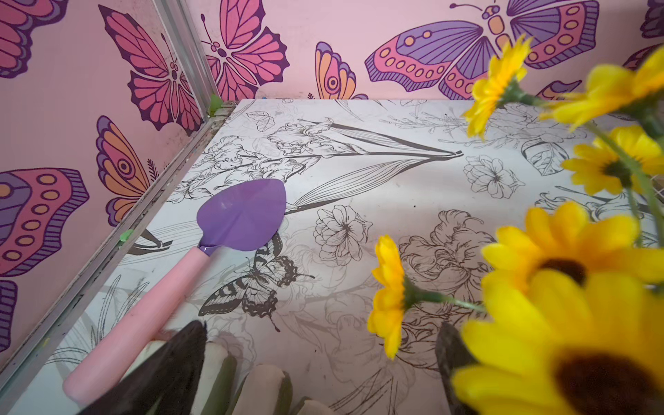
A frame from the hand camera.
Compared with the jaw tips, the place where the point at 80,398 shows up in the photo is lower.
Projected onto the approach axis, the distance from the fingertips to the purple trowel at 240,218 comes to 13.6 cm.
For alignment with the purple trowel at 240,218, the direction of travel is left.
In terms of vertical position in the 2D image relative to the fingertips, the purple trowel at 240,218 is further up.
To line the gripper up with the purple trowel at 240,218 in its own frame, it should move 8.0 cm left and 2.8 cm down.
